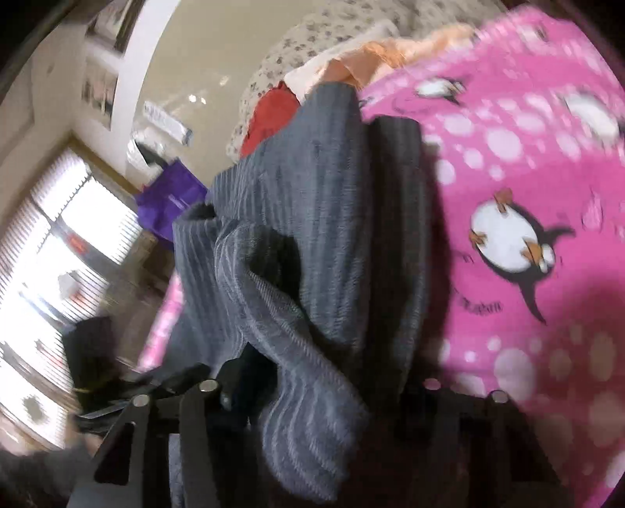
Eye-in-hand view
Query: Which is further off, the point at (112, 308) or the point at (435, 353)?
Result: It would be the point at (112, 308).
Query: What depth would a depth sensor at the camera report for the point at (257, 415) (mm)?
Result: It's 83 millimeters away.
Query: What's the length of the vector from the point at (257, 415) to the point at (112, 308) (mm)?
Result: ~2973 millimeters
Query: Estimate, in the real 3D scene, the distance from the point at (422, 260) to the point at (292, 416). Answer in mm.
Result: It comes to 77 millimeters.
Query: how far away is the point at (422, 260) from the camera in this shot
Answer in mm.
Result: 90 millimeters, roughly.
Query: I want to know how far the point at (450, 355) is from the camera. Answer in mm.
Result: I'd say 84 millimeters.
